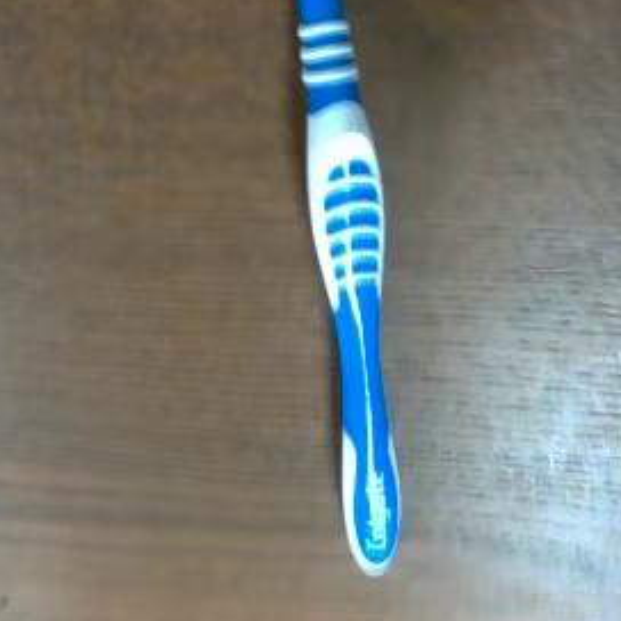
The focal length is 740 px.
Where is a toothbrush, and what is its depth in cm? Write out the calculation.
Position in the image: (343, 172)
Endpoints: (313, 239), (384, 233)
Apparent size = sqrt((384 - 313)^2 + (239 - 233)^2) = 71 px
Actual size ≈ 1.3 cm
Distance = focal length * actual size / apparent size = 740 * 1.3 / 71 = 13.5 cm
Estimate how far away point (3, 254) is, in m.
0.157
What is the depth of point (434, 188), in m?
0.142
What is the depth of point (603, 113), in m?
0.133
